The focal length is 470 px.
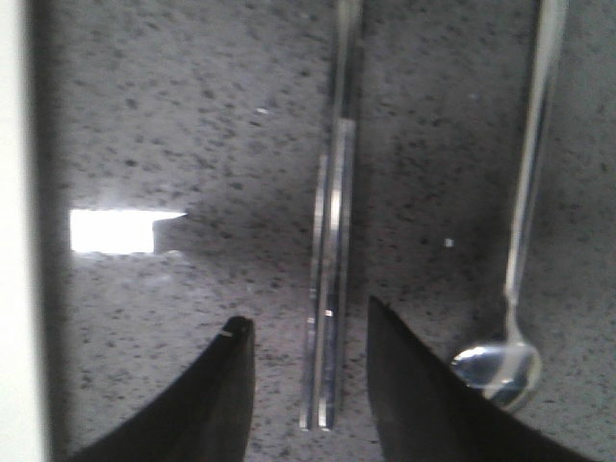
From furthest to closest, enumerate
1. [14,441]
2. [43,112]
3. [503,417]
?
[14,441], [43,112], [503,417]

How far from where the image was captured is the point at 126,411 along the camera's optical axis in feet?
0.58

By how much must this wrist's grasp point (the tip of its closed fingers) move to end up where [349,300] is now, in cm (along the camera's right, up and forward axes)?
(1.3, 0.2, 5.6)

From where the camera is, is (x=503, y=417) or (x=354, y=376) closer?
(x=503, y=417)

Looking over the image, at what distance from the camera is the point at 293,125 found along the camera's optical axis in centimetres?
15.8

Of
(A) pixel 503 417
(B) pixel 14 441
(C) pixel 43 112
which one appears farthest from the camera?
(B) pixel 14 441

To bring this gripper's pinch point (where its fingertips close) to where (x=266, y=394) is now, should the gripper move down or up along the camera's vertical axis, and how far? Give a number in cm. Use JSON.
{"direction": "down", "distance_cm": 3.3}

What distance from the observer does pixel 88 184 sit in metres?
0.16

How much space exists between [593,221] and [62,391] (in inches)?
7.89

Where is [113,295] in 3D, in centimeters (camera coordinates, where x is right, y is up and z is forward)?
(-6.7, -2.6, 16.6)

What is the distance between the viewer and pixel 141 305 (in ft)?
0.55

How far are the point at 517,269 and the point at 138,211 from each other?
0.14 m

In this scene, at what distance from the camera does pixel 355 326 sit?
0.573 ft

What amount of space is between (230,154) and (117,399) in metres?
0.10

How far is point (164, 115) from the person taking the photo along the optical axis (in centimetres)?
15.5

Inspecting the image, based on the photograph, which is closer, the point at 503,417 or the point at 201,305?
the point at 503,417

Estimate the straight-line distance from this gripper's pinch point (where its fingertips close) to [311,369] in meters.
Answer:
0.06

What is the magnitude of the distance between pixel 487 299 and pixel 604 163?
2.47 inches

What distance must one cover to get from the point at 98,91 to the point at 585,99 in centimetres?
16.2

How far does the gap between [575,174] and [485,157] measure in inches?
1.30

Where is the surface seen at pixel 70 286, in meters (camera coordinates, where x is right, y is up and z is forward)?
(-0.081, -0.023, 0.165)

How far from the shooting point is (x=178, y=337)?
0.17 meters

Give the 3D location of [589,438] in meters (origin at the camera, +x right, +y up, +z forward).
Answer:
(0.114, -0.087, 0.191)

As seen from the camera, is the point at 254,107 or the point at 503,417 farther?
the point at 254,107

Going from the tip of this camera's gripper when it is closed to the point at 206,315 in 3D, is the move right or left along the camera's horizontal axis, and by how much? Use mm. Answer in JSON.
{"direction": "left", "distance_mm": 38}

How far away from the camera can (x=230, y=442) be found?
84 mm

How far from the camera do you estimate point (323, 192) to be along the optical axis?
0.535 ft
